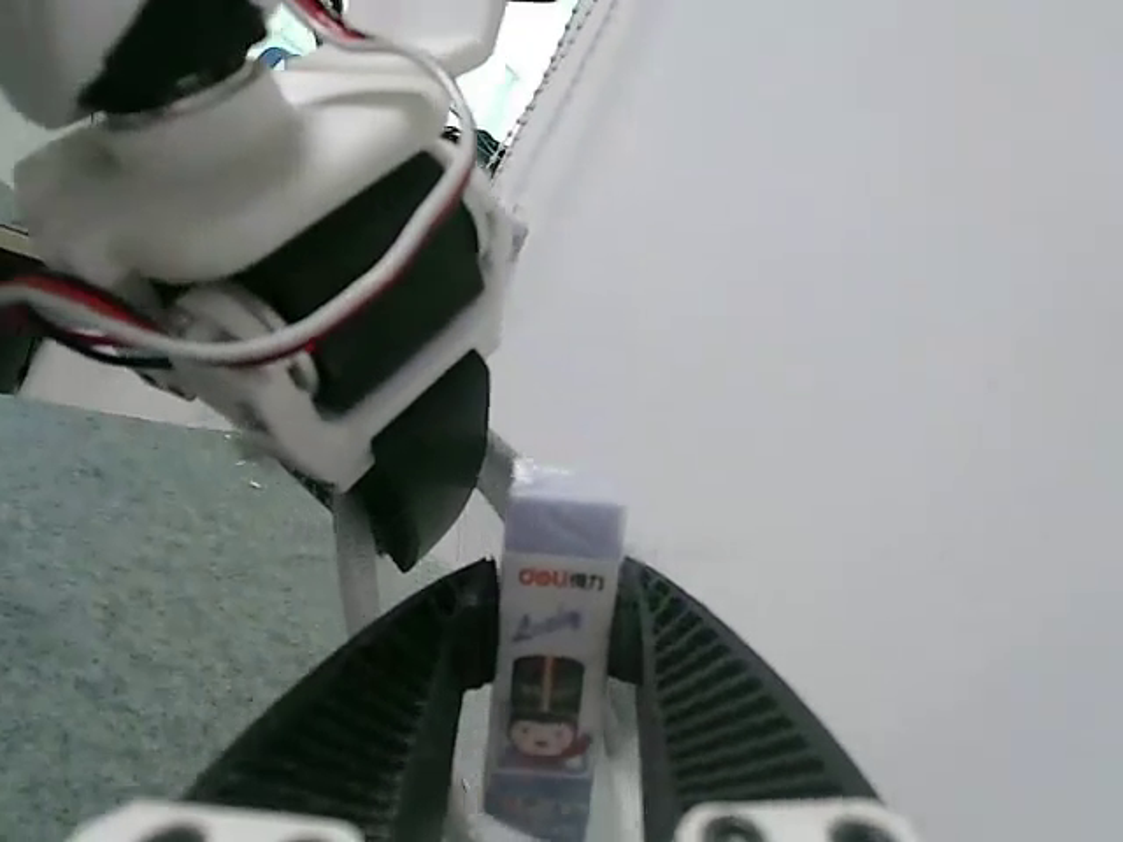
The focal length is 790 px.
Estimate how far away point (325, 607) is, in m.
0.42
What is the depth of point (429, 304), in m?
0.12
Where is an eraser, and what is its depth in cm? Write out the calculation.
Pixel: (558, 663)
Opposite edges: (498, 651), (606, 661)
Size in the image = sqrt((606 - 498)^2 + (661 - 651)^2) = 108 px
Physical size ≈ 1.7 cm
Distance from the camera = focal length * physical size / size in the image = 790 * 1.7 / 108 = 12.4 cm
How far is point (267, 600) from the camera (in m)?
0.40
